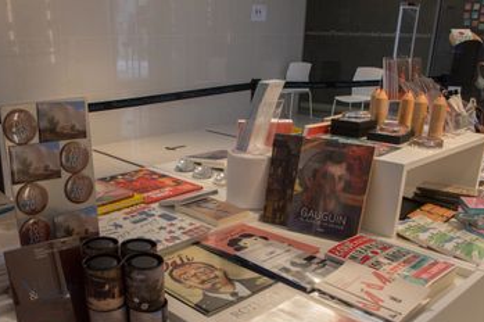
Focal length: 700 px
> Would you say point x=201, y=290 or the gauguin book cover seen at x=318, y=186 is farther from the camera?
gauguin book cover seen at x=318, y=186
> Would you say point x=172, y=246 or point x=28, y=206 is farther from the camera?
point x=172, y=246
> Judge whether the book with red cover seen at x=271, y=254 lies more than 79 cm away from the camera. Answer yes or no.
Yes
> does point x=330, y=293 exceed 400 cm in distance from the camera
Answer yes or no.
No
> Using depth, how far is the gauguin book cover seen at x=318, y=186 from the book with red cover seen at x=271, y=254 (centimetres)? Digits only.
27
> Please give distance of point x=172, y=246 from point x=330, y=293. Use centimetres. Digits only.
41
